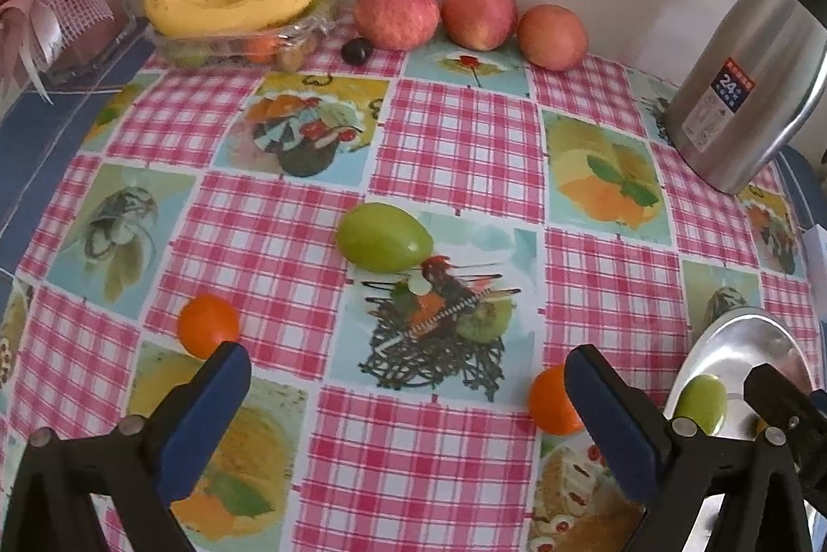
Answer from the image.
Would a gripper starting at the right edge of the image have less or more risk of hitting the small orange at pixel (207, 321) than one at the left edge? less
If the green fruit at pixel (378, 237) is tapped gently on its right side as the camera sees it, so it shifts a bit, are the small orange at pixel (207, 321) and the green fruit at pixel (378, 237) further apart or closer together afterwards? closer together
